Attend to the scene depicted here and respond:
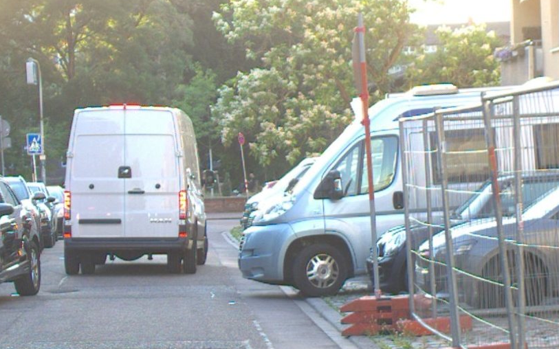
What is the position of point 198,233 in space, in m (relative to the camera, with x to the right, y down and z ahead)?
(-1.23, 0.88, 35.58)

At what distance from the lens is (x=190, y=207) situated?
117 feet

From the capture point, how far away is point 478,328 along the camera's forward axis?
18126mm

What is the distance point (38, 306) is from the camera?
28.6 meters

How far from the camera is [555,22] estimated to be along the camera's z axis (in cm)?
5745

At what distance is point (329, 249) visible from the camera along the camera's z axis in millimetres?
29216

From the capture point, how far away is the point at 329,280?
95.0 feet

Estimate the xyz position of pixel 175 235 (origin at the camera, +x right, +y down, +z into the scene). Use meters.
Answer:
(-1.58, 0.93, 35.65)

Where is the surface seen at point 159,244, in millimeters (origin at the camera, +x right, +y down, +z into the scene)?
(-1818, 1045, 35621)

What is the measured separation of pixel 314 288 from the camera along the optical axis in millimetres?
29156

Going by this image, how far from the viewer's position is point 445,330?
21.5m

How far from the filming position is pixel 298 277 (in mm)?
29001
